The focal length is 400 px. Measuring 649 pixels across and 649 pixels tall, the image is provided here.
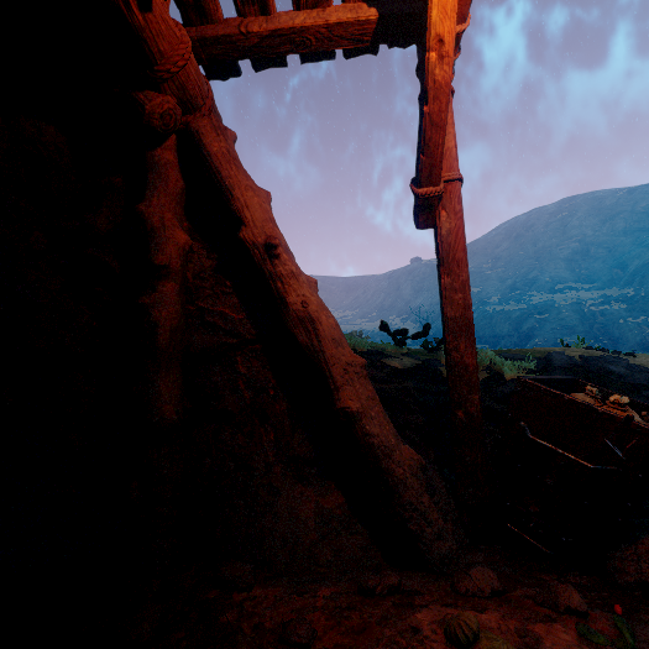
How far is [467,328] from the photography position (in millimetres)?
3464

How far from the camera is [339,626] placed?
214 cm

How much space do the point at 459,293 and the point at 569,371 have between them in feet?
11.1

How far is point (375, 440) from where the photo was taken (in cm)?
298

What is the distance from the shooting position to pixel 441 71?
2928 millimetres

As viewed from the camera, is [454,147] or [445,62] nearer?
[445,62]

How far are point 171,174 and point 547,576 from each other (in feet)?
14.6

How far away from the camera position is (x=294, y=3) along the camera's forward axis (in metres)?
3.26

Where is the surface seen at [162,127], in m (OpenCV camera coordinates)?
(-1.37, -1.65, 3.38)

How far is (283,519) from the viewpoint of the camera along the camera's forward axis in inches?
119

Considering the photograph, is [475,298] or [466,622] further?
[475,298]

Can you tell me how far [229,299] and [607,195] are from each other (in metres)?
96.4

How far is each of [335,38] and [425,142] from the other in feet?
4.03

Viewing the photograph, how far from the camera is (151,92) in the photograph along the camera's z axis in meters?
3.24

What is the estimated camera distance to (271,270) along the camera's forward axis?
10.8ft

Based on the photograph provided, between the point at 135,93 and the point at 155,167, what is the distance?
59 cm

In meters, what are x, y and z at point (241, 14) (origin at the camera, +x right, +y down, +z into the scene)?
(-0.68, -2.55, 3.32)

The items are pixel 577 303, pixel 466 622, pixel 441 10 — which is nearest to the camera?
pixel 466 622

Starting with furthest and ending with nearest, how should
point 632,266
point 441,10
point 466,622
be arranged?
point 632,266, point 441,10, point 466,622

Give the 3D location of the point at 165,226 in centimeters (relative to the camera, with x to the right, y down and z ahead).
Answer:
(-139, -85, 348)

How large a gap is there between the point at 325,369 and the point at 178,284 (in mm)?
1501

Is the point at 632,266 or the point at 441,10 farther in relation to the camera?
the point at 632,266

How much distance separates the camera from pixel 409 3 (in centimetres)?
326
